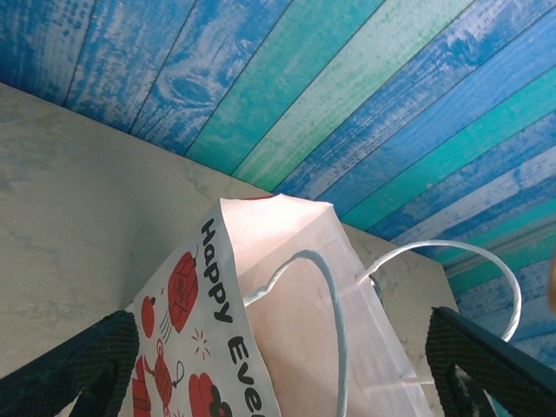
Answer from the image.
Which has the larger distance to the camera, the spot at pixel (169, 264) or the spot at pixel (207, 231)? Format: JSON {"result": "spot at pixel (169, 264)"}
Which has the larger distance to the camera, the spot at pixel (248, 342) or the spot at pixel (469, 234)? Format: JSON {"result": "spot at pixel (469, 234)"}
Which has the larger distance to the camera, the spot at pixel (426, 186) or the spot at pixel (149, 211)? Format: JSON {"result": "spot at pixel (426, 186)"}
I'd like the distance from the camera to the spot at pixel (90, 229). Use centimetres. Format: JSON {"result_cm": 41.8}
How far is the spot at pixel (90, 229) away from the spot at pixel (426, 186), in centimetres? Format: JSON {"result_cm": 63.3}
